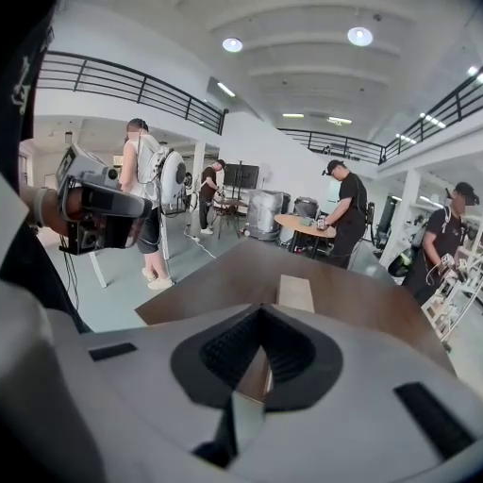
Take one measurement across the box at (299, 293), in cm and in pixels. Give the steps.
Physical size ≈ 12.3 cm
Opposite edges: (278, 289), (312, 296)
Size in the image = √((312 − 278)² + (296 − 289)²) = 35 px
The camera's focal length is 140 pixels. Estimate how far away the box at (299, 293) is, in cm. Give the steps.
Distance from the camera = focal length × physical size / size in the image = 140 × 12.3 / 35 = 49.2 cm
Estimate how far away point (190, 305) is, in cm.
42.8
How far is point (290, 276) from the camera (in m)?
0.563
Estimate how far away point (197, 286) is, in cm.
51.6
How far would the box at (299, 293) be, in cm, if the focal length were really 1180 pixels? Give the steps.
Distance from the camera = focal length × physical size / size in the image = 1180 × 12.3 / 35 = 414.7 cm
